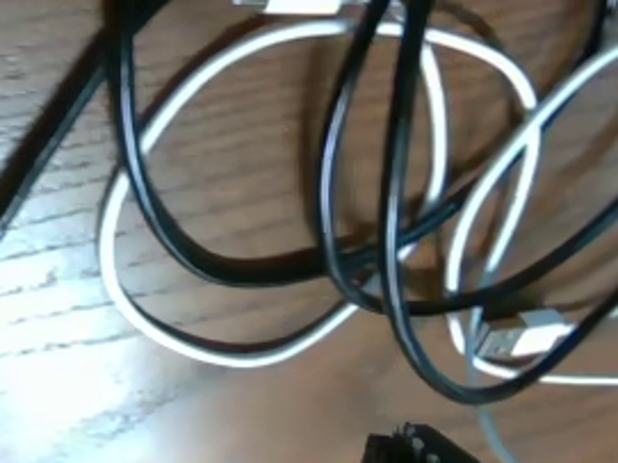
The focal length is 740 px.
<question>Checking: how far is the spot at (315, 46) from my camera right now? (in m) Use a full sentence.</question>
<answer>Seen from the camera, the spot at (315, 46) lies at a depth of 0.164 meters.</answer>
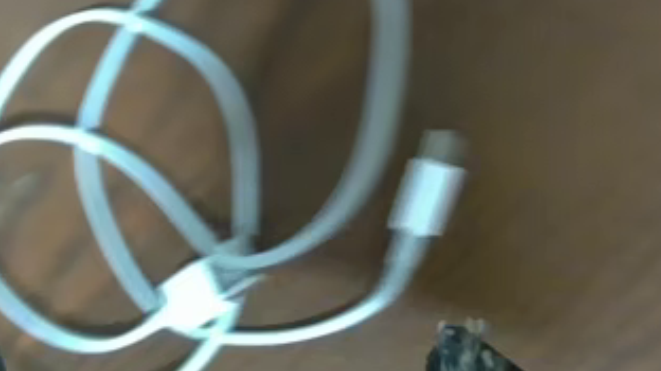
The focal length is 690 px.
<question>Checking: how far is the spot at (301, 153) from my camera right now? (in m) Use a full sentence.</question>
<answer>Seen from the camera, the spot at (301, 153) lies at a depth of 0.176 meters.</answer>
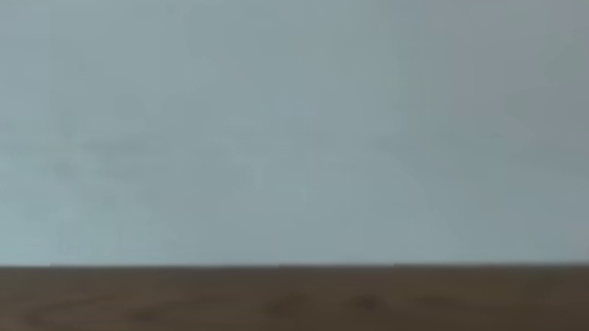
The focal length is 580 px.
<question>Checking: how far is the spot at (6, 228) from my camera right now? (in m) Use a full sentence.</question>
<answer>Seen from the camera, the spot at (6, 228) lies at a depth of 0.635 meters.</answer>
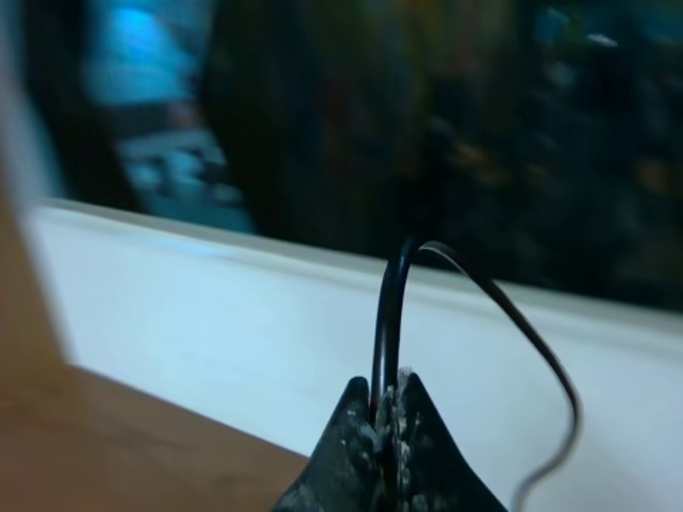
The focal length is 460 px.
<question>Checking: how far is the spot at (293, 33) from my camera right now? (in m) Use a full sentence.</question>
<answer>Seen from the camera, the spot at (293, 33) lies at a depth of 0.641 meters.</answer>
